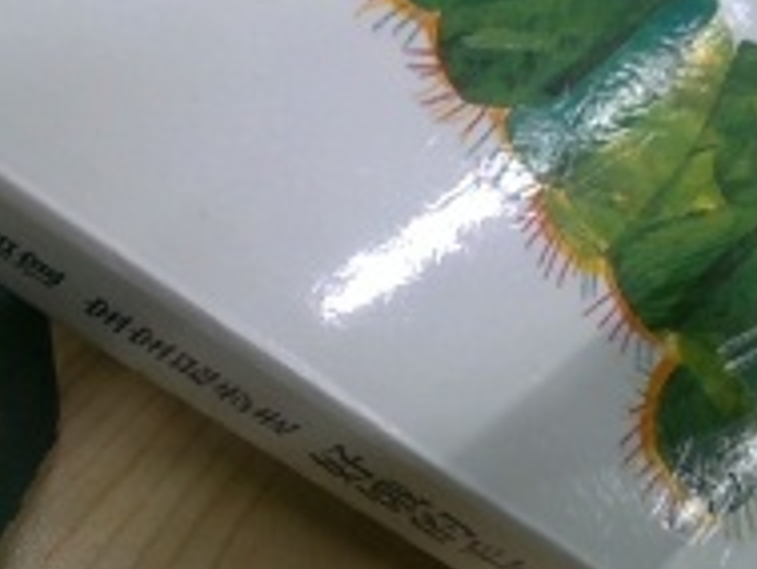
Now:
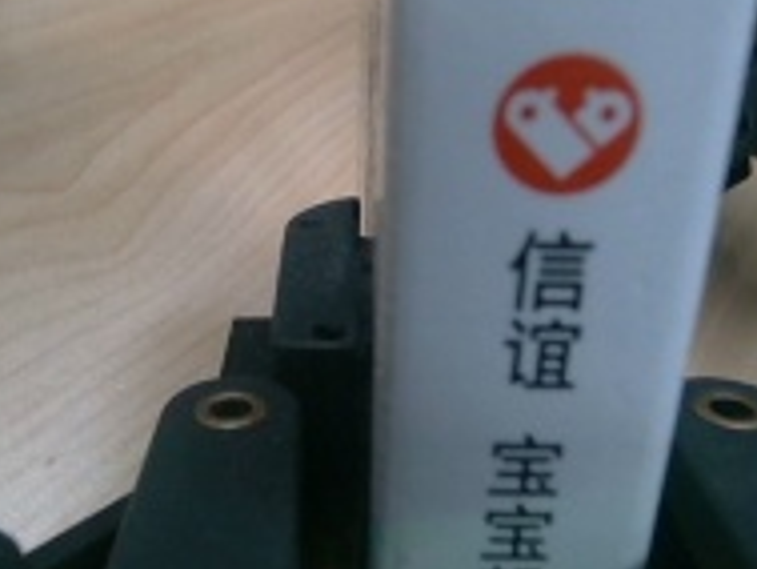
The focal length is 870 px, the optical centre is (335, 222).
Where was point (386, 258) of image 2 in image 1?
moved
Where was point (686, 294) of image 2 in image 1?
moved
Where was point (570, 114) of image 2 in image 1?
moved
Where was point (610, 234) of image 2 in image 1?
moved
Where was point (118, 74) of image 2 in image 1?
out of view
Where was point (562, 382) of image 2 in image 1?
moved
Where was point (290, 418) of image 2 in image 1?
on the gripper
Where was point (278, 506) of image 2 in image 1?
on the gripper
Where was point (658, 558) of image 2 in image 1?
on the gripper
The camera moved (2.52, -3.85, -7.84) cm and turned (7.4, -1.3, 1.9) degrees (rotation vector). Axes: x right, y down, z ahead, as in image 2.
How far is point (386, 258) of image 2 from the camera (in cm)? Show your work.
Match in image 1: it moved, so can't triangulate
Depth by eye ≈ 5.8 cm
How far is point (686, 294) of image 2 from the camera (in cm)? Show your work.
Match in image 1: it moved, so can't triangulate
Depth by eye ≈ 5.7 cm
